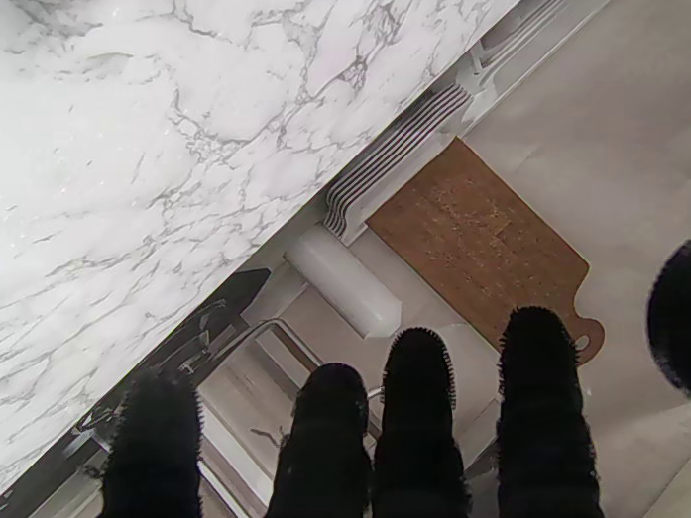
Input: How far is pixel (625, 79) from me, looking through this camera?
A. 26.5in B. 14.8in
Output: A
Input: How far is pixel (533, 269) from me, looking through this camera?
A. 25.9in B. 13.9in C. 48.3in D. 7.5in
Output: A
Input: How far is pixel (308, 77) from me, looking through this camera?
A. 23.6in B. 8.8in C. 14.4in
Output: C
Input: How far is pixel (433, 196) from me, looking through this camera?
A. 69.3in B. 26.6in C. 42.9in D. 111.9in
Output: B
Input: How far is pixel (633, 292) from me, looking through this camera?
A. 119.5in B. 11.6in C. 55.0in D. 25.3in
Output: D
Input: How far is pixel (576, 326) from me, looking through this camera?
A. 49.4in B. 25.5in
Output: B
